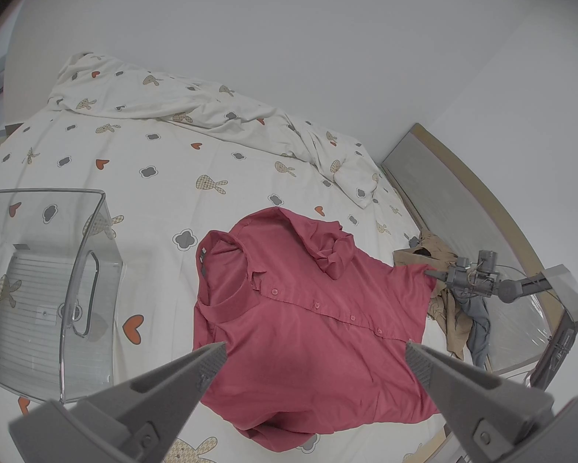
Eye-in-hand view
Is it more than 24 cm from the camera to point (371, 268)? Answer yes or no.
Yes
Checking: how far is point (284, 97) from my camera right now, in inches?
35.9 in from the camera.
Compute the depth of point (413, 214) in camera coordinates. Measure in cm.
Somewhere near 100.7 cm.
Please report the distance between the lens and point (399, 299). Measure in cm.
Estimated at 45.9 cm.
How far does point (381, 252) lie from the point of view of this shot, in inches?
Point (381, 252) sits about 23.7 in away.
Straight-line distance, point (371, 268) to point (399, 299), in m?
That's roughly 0.123 m.
